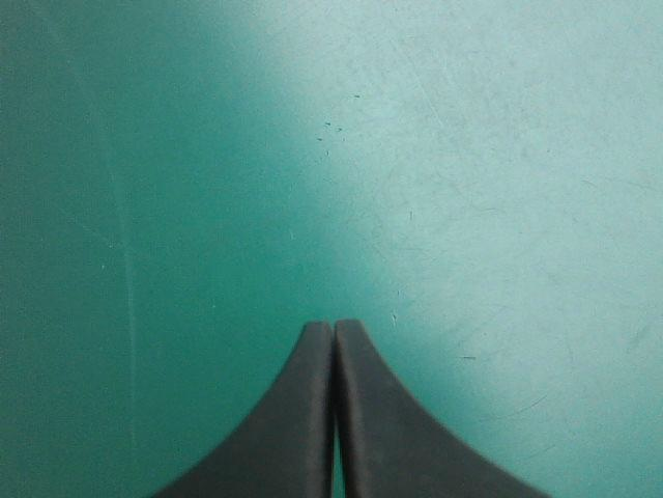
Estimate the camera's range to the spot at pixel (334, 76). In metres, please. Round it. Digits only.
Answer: 0.37
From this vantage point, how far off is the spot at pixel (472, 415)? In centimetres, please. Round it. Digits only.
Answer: 30
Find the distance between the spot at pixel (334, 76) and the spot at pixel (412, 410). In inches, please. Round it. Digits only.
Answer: 12
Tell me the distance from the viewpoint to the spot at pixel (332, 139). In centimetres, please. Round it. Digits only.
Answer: 35
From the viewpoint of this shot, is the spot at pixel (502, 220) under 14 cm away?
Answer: nope
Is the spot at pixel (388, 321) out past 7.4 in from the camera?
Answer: yep
